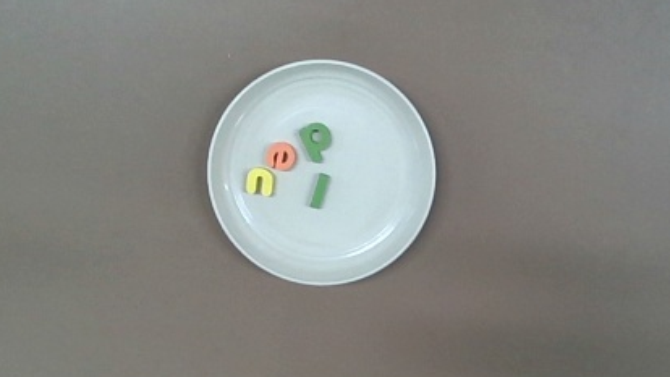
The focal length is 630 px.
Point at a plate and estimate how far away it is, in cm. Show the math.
Location: (337, 207)
Opposite edges: (207, 172), (434, 172)
Size in the image = 434 − 207 = 227 px
Actual size ≈ 19.7 cm
Distance = focal length × actual size / size in the image = 630 × 19.7 / 227 = 54.7 cm
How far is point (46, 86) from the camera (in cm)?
54.9
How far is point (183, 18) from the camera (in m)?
0.54
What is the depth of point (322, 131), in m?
0.55
